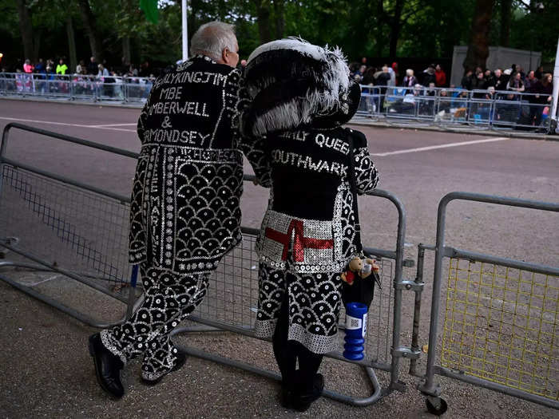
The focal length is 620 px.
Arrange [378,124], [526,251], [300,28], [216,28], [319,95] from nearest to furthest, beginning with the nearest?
[319,95], [216,28], [526,251], [378,124], [300,28]

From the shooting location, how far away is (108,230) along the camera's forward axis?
20.6ft

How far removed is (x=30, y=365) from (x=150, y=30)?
39145 millimetres

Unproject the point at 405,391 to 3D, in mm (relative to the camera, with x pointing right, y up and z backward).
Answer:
(670, -970, -3299)

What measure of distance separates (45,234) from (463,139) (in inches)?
450

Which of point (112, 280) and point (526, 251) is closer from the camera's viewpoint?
point (112, 280)

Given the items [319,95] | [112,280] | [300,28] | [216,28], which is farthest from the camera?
[300,28]

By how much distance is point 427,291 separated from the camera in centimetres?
496

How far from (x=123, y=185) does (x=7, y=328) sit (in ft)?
16.1

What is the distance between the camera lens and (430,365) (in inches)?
124

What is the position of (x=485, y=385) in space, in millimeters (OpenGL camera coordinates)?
(1012, -865, -3035)

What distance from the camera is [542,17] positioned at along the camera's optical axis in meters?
36.6

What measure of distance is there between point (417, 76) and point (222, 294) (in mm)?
24497

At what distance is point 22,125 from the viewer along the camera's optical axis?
505 cm

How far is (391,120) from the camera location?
1817 cm

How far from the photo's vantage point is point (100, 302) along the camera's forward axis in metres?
4.53

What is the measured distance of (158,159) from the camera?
3033 millimetres

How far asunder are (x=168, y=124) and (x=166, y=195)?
1.15ft

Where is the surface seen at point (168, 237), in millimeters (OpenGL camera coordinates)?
(-550, -138, -3055)

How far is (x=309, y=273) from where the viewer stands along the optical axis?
2.81 meters

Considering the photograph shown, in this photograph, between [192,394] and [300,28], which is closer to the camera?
[192,394]

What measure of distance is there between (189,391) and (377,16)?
35.5 metres

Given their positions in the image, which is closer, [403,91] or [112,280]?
[112,280]
